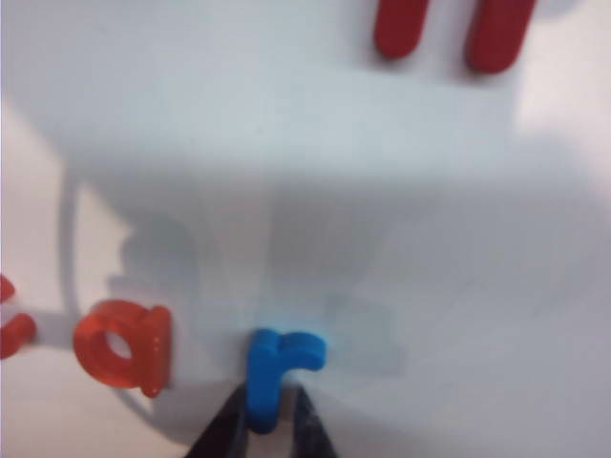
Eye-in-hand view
how far away is the spot at 252,190 from the camera in this shot
about 7.9 centimetres
how far between the spot at 7,298 and the spot at 377,274
about 8.3 centimetres
Give me the range from the camera to the spot at 551,284.
about 7.9 centimetres
depth from camera for the spot at 2,227
about 9.2 centimetres
The spot at 545,333 and the spot at 97,68: distance?
about 9.4 centimetres
What is the distance between the camera and the spot at 377,274?
about 8.3 centimetres
